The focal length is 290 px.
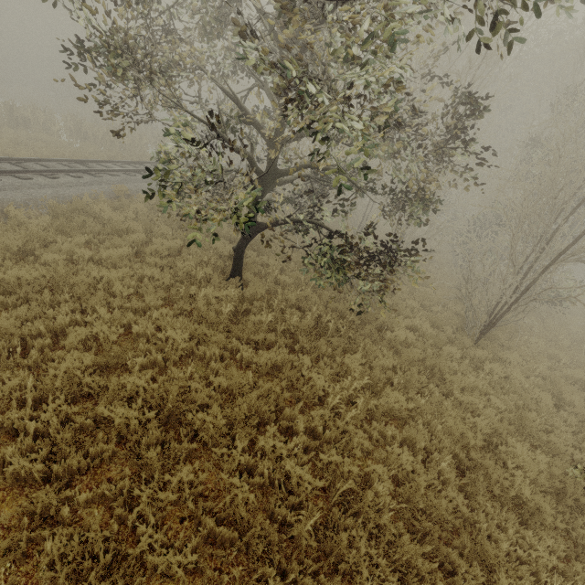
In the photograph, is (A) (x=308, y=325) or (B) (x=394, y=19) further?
(A) (x=308, y=325)

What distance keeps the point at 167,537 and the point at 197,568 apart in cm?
51

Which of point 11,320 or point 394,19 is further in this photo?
point 11,320

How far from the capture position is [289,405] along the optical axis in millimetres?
5348

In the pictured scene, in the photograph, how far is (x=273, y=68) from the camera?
359 centimetres

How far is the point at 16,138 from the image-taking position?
15516 millimetres

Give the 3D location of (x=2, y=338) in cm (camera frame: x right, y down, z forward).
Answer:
(-501, 80, 505)

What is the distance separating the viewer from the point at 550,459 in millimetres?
6160

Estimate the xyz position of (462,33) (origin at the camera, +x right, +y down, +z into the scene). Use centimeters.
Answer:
(190, -289, 326)

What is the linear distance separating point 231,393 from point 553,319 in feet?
54.4

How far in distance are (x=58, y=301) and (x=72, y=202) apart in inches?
213

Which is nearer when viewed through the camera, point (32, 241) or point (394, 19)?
point (394, 19)

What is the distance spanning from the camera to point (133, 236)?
362 inches

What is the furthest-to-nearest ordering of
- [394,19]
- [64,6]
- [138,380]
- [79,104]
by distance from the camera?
[79,104], [64,6], [138,380], [394,19]

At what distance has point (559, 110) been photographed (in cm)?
1212

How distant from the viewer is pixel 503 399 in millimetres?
7406

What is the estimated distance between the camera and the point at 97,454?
4.01 m

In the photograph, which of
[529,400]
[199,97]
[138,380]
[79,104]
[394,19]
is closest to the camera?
[394,19]

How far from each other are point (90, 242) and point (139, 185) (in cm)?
691

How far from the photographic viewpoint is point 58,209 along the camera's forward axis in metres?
9.57

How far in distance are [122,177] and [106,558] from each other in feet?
51.2

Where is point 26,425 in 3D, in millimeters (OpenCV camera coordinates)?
(-3562, 1784, 3924)
